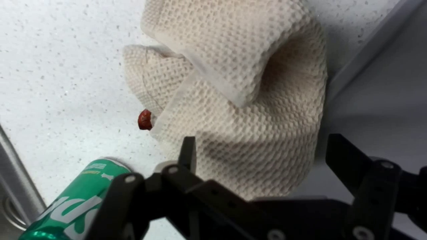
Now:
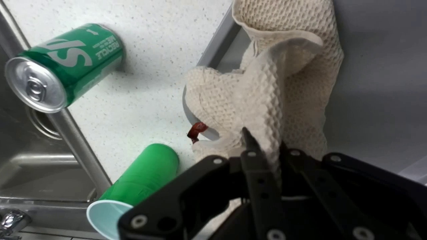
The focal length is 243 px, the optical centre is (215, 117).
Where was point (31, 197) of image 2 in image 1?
out of view
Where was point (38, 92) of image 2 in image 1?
out of view
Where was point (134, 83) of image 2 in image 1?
hidden
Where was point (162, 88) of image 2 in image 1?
hidden
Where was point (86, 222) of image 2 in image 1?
out of view
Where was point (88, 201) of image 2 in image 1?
out of view
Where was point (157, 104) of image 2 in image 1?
[166, 230]
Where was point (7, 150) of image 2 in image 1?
out of view
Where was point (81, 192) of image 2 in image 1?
out of view
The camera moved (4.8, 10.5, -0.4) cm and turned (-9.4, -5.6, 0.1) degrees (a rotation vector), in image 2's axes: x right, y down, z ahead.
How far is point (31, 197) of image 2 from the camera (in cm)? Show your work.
Match in image 1: out of view, so can't triangulate
Depth: about 56.6 cm
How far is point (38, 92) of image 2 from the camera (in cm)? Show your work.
Match in image 1: out of view, so can't triangulate
Depth: about 21.2 cm
